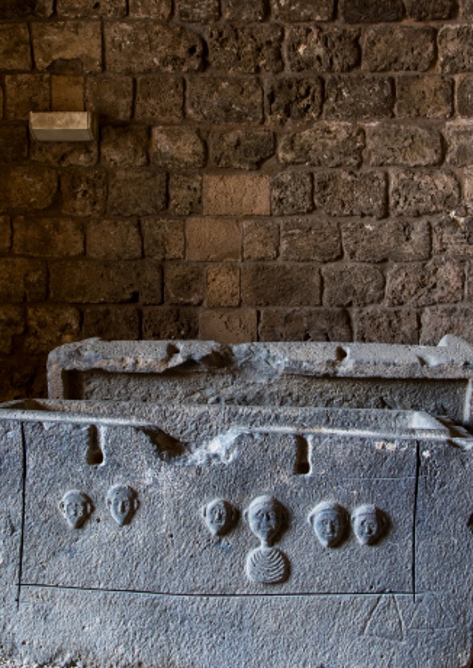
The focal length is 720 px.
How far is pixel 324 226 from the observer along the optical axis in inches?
130

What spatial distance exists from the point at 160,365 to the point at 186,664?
3.08 feet

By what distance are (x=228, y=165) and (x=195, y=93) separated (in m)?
0.37

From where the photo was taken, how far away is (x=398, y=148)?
327 centimetres

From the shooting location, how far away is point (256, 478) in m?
2.08

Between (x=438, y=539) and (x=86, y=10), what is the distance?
2.72 meters

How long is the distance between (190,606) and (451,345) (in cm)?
128

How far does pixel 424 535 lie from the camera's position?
2.06 metres

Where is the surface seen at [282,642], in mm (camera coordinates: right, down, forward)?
(131, 889, 2098)

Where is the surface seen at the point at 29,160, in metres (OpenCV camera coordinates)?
(-0.97, -0.81, 3.32)

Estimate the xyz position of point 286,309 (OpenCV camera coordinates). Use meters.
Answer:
(0.23, -0.12, 3.33)

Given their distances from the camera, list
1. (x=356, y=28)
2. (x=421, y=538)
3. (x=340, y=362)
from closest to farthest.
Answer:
1. (x=421, y=538)
2. (x=340, y=362)
3. (x=356, y=28)

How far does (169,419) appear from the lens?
2.19m

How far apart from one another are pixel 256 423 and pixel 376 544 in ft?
1.57

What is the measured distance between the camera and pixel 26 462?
2.14 meters

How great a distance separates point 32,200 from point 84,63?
683mm

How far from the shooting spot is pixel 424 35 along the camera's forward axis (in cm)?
323

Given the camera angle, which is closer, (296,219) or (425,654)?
(425,654)

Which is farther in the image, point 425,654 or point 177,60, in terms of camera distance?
point 177,60

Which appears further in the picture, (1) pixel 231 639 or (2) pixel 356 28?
(2) pixel 356 28

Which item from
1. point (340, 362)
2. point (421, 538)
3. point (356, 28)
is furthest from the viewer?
point (356, 28)

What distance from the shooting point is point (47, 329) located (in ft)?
11.1

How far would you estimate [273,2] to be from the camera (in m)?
3.25
